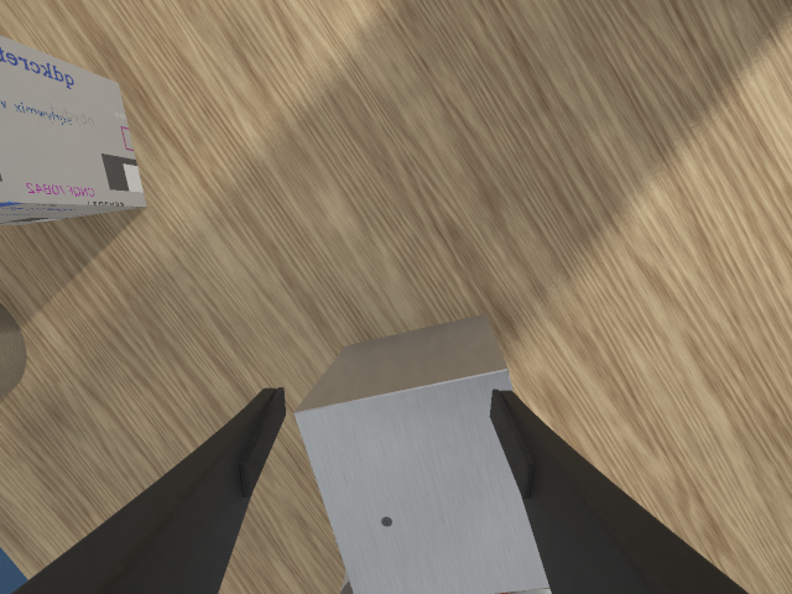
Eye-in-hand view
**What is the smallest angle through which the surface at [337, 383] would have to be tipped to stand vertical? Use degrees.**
0°

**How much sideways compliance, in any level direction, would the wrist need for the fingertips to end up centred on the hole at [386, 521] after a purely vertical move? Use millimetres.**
63 millimetres

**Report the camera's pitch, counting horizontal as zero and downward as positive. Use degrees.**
77°

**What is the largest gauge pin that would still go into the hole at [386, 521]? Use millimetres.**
4 millimetres

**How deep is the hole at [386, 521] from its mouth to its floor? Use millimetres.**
3 millimetres

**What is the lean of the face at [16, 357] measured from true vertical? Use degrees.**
6°

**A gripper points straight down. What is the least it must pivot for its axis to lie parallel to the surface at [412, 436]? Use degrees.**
90°

